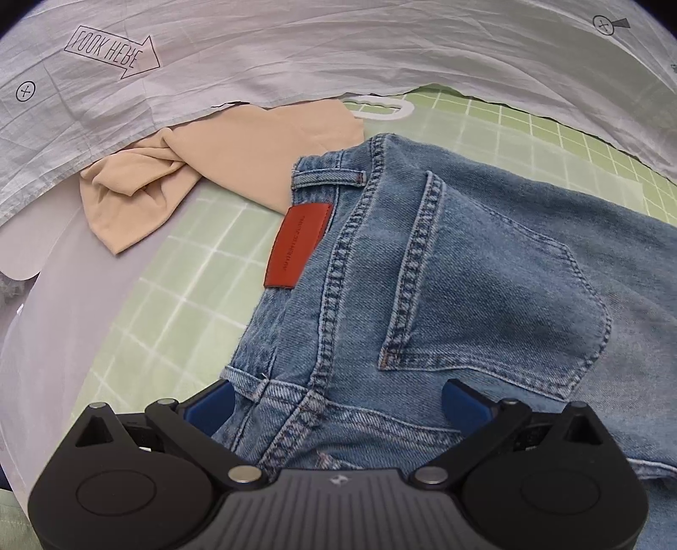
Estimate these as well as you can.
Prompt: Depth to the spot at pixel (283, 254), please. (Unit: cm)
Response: The depth is 20.5 cm.

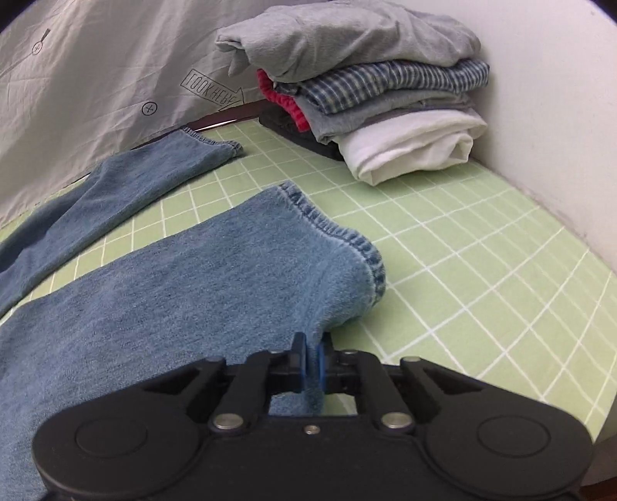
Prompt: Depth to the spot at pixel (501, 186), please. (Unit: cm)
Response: The depth is 32.2 cm.

